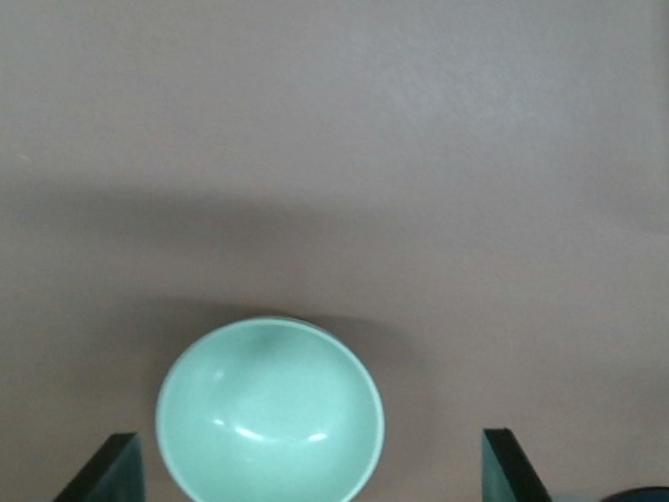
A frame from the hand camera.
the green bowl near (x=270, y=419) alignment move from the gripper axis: left 42 mm, then down 95 mm
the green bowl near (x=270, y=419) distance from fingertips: 240 mm
